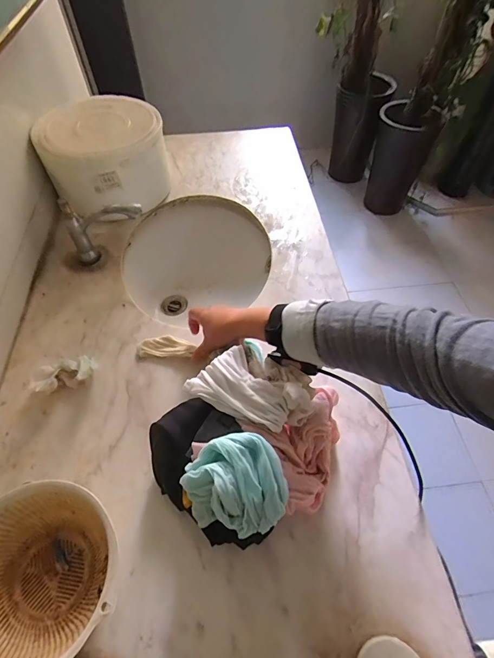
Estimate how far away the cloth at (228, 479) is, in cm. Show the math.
Edge pixels: (180, 484), (287, 484)
True size ≈ 11.5 cm
Size in pixels = 287 - 180 = 107 px
Focal length ≈ 350 px
Depth = focal length * true size / size in pixels = 350 * 11.5 / 107 = 37.6 cm
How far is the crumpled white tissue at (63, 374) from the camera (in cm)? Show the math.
Edge pixels: (31, 381), (96, 367)
True size ≈ 10.3 cm
Size in pixels = sqrt((96 - 31)^2 + (381 - 367)^2) = 66 px
Depth = focal length * true size / size in pixels = 350 * 10.3 / 66 = 54.6 cm
